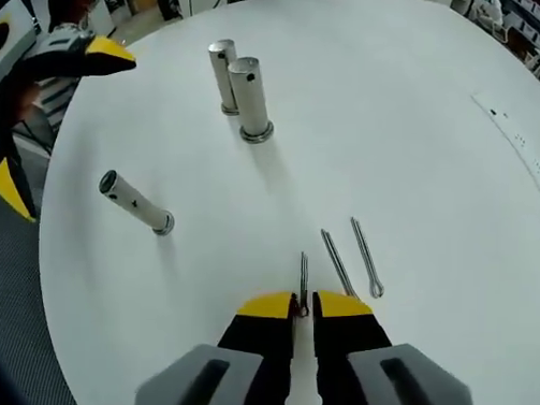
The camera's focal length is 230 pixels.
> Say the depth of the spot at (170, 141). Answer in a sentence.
I'd estimate 18.4 cm.
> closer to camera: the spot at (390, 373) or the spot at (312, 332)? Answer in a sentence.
It's the spot at (390, 373).
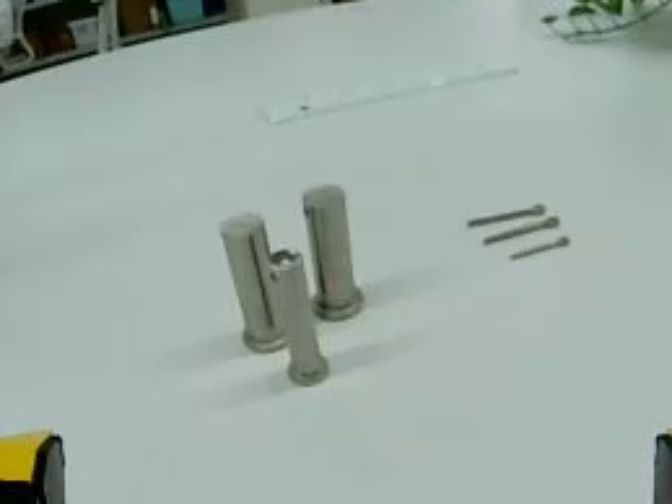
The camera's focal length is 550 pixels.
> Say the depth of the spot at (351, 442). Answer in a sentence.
I'd estimate 21.1 cm.
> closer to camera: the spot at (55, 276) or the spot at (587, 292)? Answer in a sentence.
It's the spot at (587, 292).
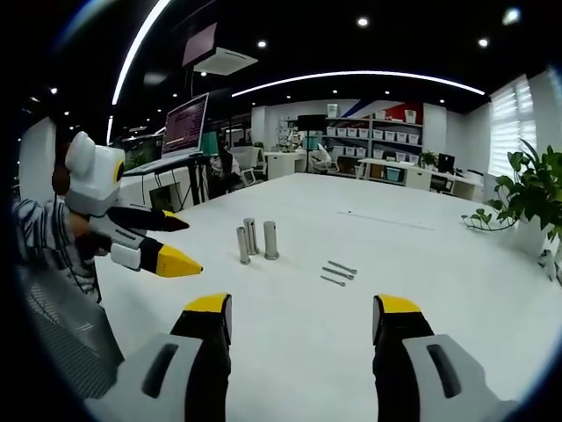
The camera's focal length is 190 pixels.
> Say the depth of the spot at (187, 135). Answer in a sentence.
I'd estimate 61.9 cm.
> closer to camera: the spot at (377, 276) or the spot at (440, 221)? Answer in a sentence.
It's the spot at (377, 276).
